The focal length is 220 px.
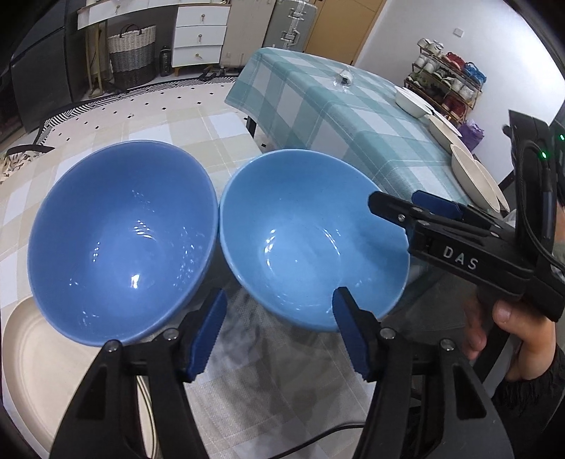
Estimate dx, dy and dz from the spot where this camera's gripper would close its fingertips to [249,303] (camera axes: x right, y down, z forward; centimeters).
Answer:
(-3.0, 3.4, 7.1)

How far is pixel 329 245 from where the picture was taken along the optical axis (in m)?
0.22

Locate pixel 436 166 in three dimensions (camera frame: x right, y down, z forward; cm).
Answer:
(29.4, -12.5, 31.6)

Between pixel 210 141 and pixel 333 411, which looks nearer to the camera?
pixel 333 411

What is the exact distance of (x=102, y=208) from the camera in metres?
0.15

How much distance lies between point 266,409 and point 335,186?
0.765 ft

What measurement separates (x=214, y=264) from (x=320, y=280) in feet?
0.35

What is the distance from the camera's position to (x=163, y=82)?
40.35 inches

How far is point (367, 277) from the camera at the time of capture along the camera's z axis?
7.35 inches

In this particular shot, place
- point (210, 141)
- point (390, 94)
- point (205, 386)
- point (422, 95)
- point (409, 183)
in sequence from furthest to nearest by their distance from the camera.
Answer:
1. point (422, 95)
2. point (390, 94)
3. point (210, 141)
4. point (409, 183)
5. point (205, 386)

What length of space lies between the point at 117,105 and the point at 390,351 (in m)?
1.48

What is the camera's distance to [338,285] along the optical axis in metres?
0.20

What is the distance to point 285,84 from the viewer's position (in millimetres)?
377

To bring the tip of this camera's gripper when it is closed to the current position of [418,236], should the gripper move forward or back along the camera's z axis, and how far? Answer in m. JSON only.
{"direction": "back", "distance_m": 0.024}

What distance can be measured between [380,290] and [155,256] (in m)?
0.20

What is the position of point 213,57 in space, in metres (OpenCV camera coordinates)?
(-0.463, -1.227, 1.078)

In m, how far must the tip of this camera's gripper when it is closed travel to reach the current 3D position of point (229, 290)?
0.09

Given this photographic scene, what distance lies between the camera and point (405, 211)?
132mm

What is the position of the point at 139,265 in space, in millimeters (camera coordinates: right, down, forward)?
(-131, 30, 168)

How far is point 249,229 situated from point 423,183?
9.88 inches

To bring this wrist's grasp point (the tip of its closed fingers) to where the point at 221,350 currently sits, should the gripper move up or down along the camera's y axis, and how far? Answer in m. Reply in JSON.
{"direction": "down", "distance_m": 0.072}

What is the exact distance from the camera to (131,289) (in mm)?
156

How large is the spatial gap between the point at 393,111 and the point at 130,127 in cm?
56.8

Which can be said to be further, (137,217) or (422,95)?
(422,95)

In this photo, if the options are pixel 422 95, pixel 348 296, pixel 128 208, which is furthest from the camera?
pixel 422 95

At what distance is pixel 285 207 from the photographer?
0.22 m

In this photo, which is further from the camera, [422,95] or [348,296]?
[422,95]
